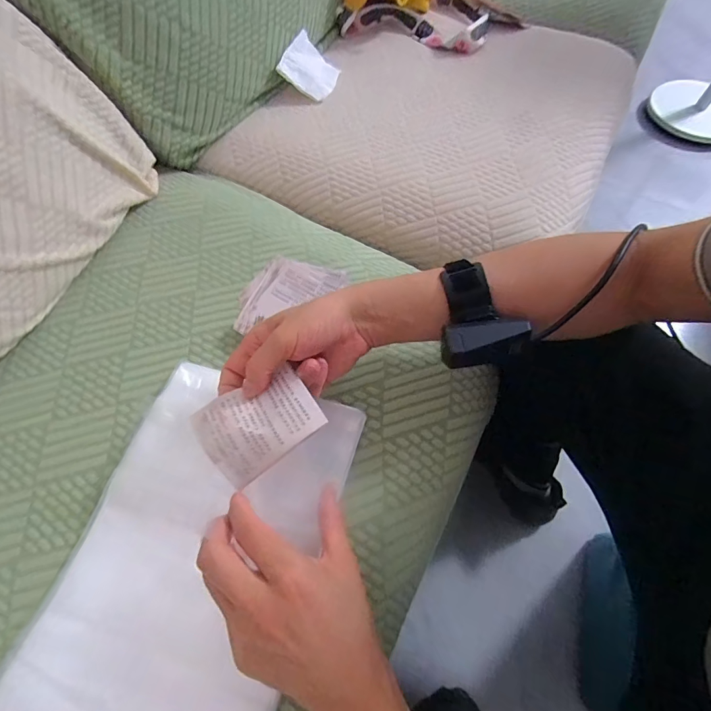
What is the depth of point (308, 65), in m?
0.64
